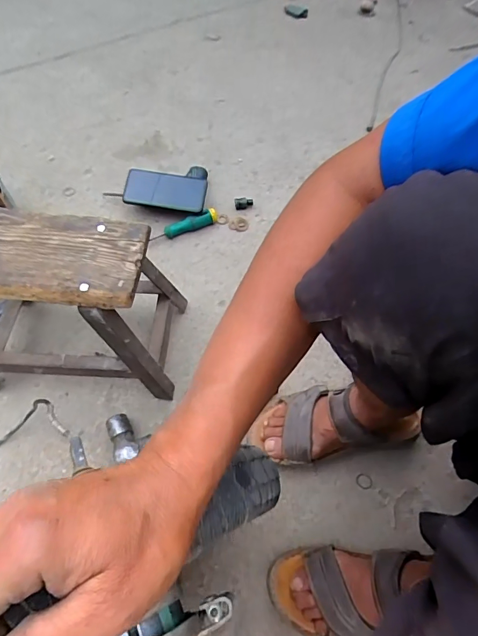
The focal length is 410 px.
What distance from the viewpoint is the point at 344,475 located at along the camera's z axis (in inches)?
23.81

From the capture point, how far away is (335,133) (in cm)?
86.6

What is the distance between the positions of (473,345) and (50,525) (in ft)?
0.674

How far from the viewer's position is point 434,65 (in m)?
0.958

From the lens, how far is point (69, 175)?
0.808 metres

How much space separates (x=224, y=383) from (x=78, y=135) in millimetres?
755

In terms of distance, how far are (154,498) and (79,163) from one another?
2.533 ft

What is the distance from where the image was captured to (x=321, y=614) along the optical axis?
1.590 feet

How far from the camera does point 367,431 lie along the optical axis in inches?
21.71

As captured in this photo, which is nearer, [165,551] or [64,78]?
[165,551]

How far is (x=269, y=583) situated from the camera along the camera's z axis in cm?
52.3

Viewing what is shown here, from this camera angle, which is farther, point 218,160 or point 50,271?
point 218,160

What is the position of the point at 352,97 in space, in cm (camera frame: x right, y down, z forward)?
(24.3, -47.3, 87.9)

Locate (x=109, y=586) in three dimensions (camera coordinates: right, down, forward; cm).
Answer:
(-5.8, 12.1, 18.5)

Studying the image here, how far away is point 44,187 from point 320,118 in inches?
23.15

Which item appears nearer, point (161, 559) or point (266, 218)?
point (161, 559)

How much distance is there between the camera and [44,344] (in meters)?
0.691

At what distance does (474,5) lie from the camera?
100.2 centimetres

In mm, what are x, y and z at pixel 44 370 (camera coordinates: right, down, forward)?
(-279, 75, 590)

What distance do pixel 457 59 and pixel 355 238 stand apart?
1.064 m

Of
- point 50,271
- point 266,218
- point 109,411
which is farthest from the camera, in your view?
point 266,218

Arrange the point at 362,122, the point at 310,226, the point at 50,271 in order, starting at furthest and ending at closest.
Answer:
the point at 362,122 → the point at 50,271 → the point at 310,226

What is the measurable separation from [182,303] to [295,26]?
0.613 metres
